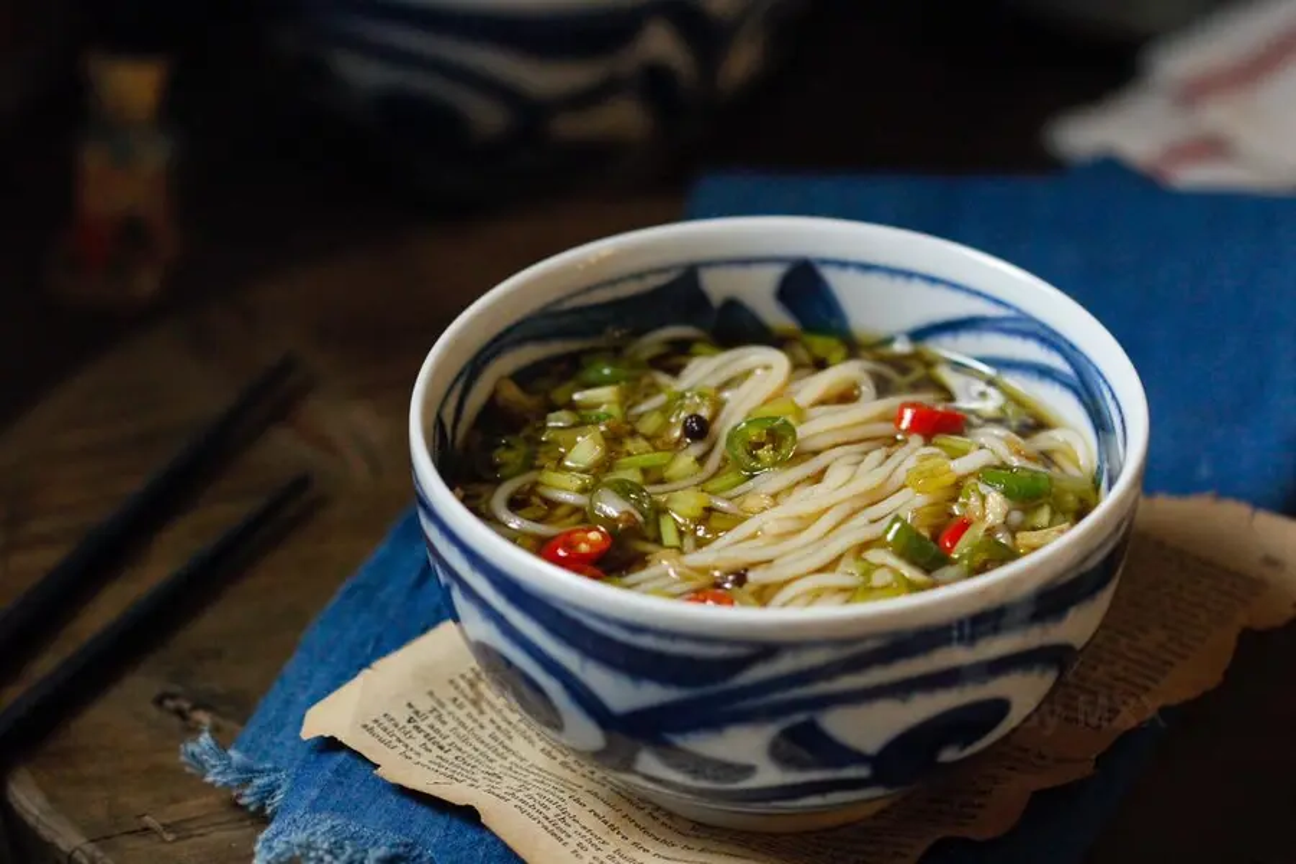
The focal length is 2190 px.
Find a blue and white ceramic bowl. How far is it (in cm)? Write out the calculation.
Location: (779, 667)
Edges: (445, 581), (1142, 471)
Size in pixels = √((1142 - 445)² + (581 - 471)²) = 706 px
Actual size ≈ 15.2 cm
Depth = focal length · actual size / size in pixels = 2190 · 15.2 / 706 = 47.2 cm
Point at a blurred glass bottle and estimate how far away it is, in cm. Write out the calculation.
Location: (120, 187)
Edges: (111, 306), (131, 55)
Size in pixels = √((131 - 111)² + (306 - 55)²) = 252 px
Actual size ≈ 9.4 cm
Depth = focal length · actual size / size in pixels = 2190 · 9.4 / 252 = 81.7 cm
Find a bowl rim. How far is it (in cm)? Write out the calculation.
Location: (784, 618)
Edges: (415, 457), (1141, 491)
Size in pixels = √((1141 - 415)² + (491 - 457)²) = 727 px
Actual size ≈ 15.0 cm
Depth = focal length · actual size / size in pixels = 2190 · 15.0 / 727 = 45.2 cm
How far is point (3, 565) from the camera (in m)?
0.601
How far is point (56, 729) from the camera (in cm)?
54.5
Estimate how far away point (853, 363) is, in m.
0.572
